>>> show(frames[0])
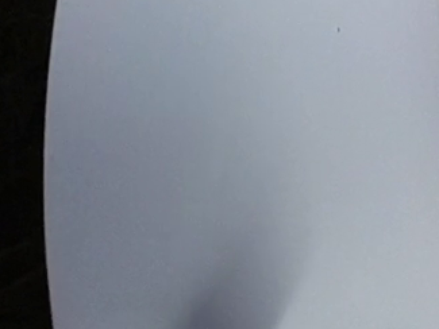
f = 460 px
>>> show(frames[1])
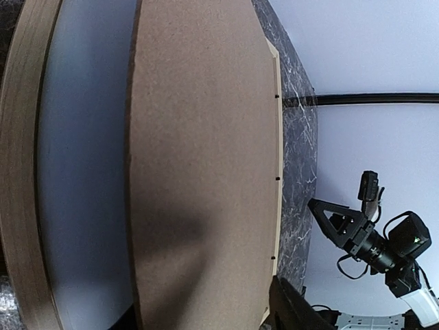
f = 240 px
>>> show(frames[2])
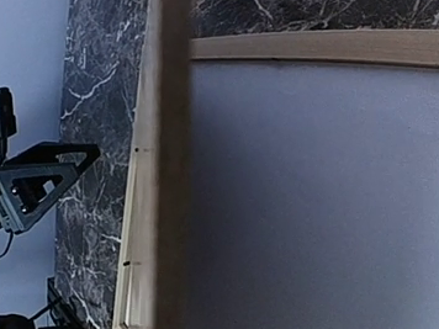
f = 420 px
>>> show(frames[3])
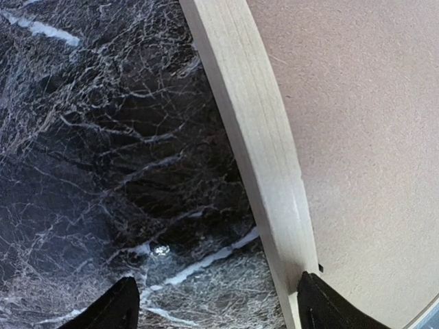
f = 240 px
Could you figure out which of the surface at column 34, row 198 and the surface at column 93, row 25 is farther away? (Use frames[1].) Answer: Farther: the surface at column 93, row 25
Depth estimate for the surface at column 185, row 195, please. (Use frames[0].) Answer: Depth: 0.131 meters.
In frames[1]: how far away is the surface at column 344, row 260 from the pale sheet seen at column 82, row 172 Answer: roughly 0.874 meters
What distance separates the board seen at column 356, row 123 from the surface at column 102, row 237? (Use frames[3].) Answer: roughly 0.144 meters
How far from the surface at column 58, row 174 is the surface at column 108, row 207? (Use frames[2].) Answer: My estimate is 0.183 meters.
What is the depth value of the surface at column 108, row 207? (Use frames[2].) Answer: That's 0.566 meters.
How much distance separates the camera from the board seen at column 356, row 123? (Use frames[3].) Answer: The depth is 0.109 meters.
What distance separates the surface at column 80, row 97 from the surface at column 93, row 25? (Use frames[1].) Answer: Approximately 0.050 meters.
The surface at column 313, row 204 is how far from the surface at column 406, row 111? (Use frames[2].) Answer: Close to 0.090 meters.
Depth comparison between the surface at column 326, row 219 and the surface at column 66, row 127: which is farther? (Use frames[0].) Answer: The surface at column 326, row 219, I'd say.
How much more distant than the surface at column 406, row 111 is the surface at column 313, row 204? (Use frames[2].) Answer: Estimated 0.055 meters.
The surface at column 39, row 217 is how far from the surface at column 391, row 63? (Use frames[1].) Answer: I get 0.836 meters.
